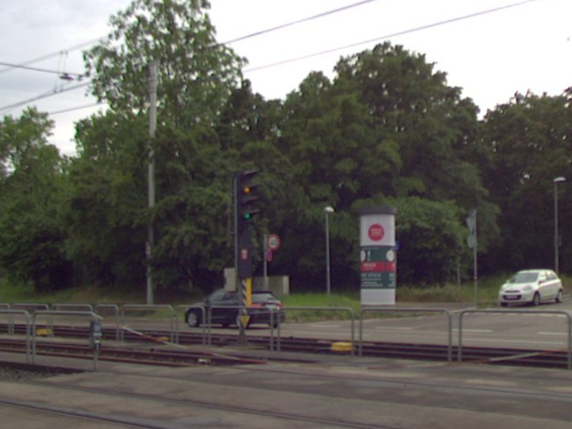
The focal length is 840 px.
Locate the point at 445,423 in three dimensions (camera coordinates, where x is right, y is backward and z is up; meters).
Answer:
(1.58, -8.12, -2.01)

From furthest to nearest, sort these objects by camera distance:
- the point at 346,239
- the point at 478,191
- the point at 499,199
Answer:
the point at 499,199 > the point at 478,191 > the point at 346,239

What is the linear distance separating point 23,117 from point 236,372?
6821 centimetres

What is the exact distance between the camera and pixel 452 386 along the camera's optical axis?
1115 centimetres

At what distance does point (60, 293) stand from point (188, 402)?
40.9 meters

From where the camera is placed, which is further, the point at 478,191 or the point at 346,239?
the point at 478,191

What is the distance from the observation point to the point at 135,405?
34.4 feet

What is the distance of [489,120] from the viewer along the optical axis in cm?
5898

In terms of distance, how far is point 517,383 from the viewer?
11.7m

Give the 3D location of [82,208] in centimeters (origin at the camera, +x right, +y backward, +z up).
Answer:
(-956, -3998, 25)

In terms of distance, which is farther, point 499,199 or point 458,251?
point 499,199

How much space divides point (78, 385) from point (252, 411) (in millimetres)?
3918

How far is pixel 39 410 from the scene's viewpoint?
32.8ft

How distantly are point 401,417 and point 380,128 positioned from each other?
4342 cm

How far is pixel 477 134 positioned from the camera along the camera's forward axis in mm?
53695

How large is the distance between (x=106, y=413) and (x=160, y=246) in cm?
2874

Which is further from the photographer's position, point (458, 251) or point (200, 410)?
point (458, 251)

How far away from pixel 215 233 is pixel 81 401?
2660 cm

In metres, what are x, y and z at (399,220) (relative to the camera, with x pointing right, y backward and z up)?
(5.43, -39.85, -0.32)

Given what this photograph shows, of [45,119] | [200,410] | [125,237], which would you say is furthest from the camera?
[45,119]

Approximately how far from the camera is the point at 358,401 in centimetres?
973

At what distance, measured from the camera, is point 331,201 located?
146ft

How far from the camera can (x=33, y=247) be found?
48732mm
